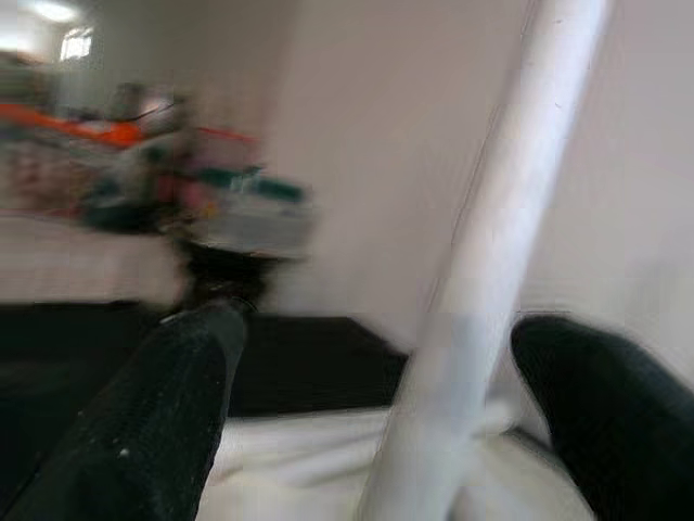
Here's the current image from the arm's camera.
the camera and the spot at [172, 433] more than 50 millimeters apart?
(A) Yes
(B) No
A
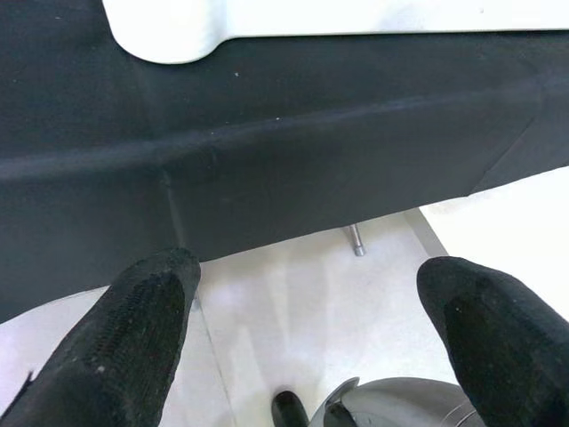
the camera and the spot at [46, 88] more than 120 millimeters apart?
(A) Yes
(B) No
A
